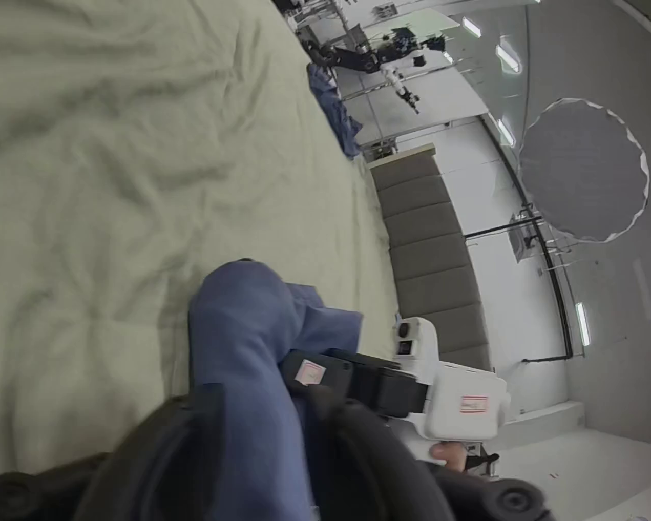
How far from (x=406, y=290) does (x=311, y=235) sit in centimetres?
91.3

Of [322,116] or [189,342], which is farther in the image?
[322,116]

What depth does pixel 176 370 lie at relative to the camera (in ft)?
0.41

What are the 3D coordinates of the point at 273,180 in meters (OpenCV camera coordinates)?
(-0.053, -0.085, 0.297)

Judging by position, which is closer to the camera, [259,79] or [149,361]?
[149,361]

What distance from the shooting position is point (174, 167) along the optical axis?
0.16m

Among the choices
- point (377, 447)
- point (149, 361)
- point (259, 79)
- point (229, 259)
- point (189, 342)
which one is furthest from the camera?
point (259, 79)

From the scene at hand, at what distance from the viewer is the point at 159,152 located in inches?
5.69

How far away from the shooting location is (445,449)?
0.22 meters

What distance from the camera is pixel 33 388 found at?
0.06m

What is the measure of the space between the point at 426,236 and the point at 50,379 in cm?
130.8

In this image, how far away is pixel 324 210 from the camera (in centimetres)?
45.7

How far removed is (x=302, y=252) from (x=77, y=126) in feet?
0.84

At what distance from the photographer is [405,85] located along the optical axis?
10.180 ft

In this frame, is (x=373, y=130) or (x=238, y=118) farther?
(x=373, y=130)

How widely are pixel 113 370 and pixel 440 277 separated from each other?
1208 mm

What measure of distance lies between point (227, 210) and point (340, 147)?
69.1 centimetres

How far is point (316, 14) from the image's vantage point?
3.02 meters

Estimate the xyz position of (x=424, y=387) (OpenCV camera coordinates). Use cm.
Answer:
(8.6, 10.5, 22.4)

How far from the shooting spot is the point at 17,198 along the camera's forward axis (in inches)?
2.45

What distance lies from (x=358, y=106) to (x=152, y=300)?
373.5cm

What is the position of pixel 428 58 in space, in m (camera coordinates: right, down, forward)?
(1.482, -2.621, 3.138)

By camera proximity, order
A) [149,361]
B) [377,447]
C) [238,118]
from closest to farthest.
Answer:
[377,447] → [149,361] → [238,118]
